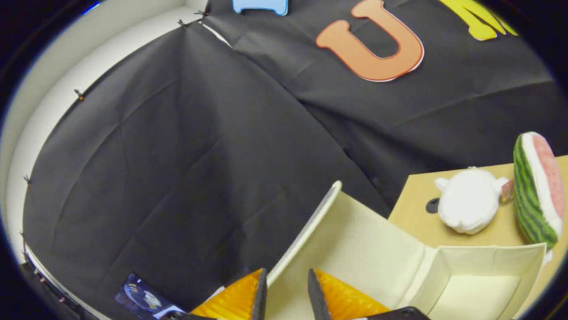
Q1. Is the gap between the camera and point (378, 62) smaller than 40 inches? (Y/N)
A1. Y

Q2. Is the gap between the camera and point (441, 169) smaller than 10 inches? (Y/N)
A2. N

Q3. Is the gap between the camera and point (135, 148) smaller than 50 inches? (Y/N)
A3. Y

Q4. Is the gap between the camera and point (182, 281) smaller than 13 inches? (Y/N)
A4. N

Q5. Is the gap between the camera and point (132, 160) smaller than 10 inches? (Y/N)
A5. N

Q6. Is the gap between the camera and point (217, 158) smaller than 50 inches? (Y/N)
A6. Y

